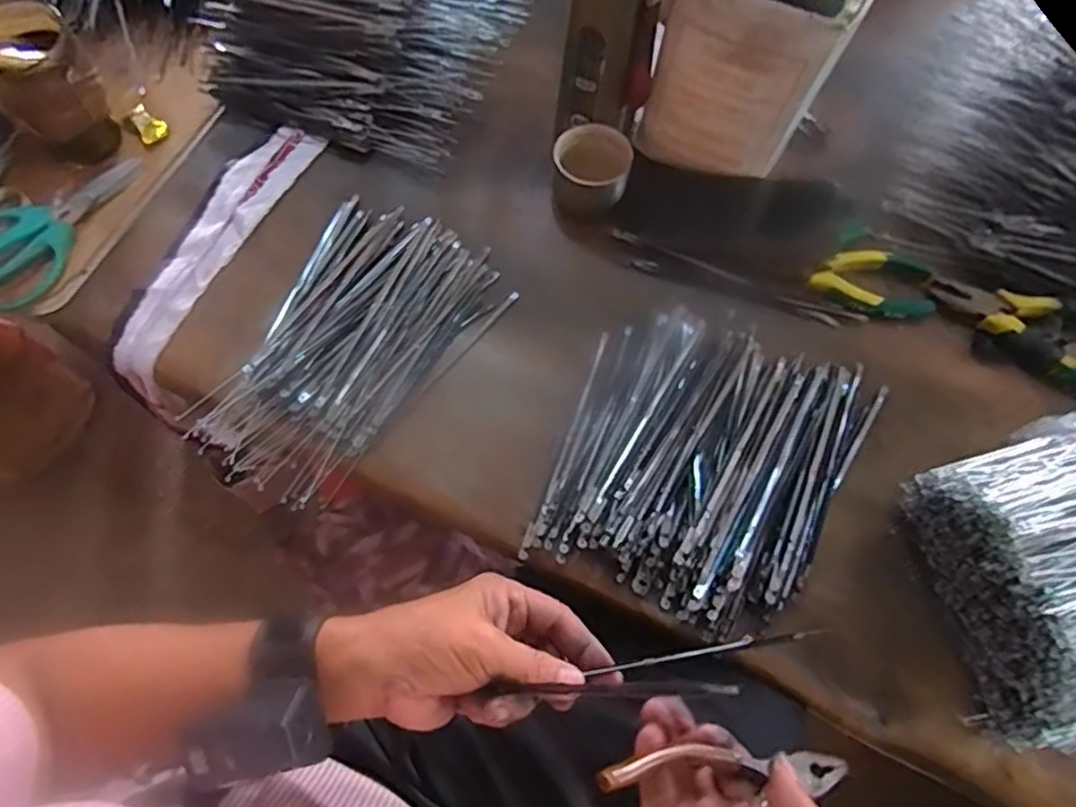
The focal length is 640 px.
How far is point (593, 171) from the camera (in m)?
0.51
